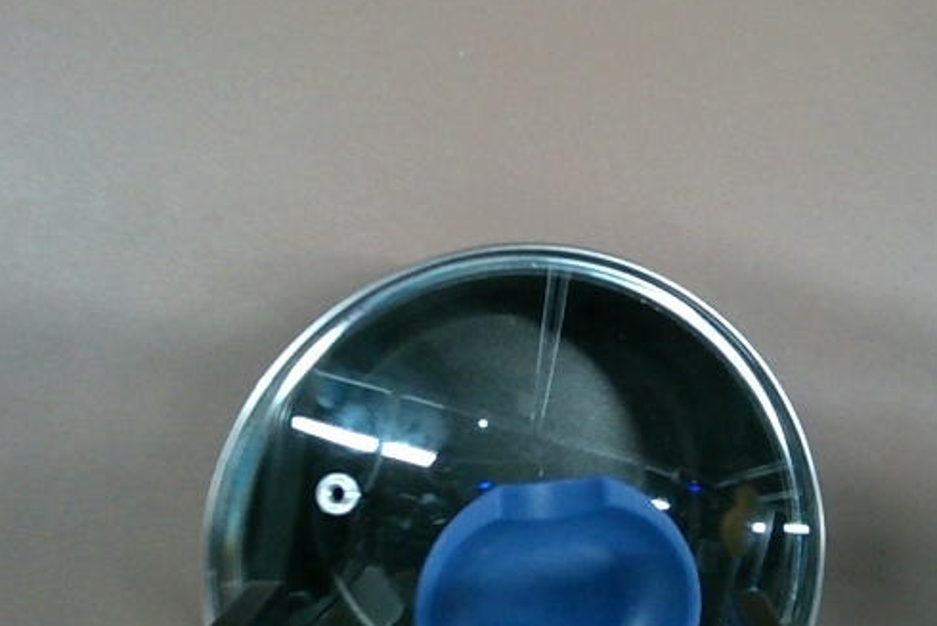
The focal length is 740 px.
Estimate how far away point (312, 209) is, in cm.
28.2
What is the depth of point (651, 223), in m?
0.30
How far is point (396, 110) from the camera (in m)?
0.29
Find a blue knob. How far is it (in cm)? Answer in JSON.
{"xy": [559, 596], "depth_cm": 16.2}
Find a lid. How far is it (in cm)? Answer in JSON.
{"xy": [486, 370], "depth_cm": 28.3}
